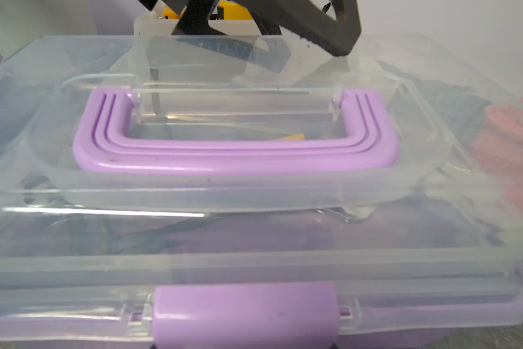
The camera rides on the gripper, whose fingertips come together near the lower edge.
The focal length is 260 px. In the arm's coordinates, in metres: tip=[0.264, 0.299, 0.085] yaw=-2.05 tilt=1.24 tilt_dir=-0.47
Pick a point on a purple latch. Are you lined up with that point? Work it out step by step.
Purple latch: at (244, 319)
Going straight down, the gripper lands at: (239, 345)
Error right in the picture ~ 0.002 m
Error up in the picture ~ -0.006 m, after correcting for the viewing angle (in raw pixels, the point is above the landing spot)
Picture right, in the arm's axes = (cos(yaw), sin(yaw)) = (cos(-2.05), sin(-2.05)) = (-0.461, -0.887)
Picture up, in the arm's axes = (-sin(yaw), cos(yaw)) = (0.887, -0.461)
Move = error right * picture right + error up * picture up = 0.002 * (-0.461, -0.887) + (-0.006) * (0.887, -0.461) = (-0.006, 0.001) m
New position = tip + move = (0.264, 0.299) + (-0.006, 0.001) = (0.258, 0.300) m
Distance to move = sqrt((-0.006)**2 + 0.001**2) = 0.006 m
Lined up (within 0.02 m)? 0.006 < 0.02, so yes
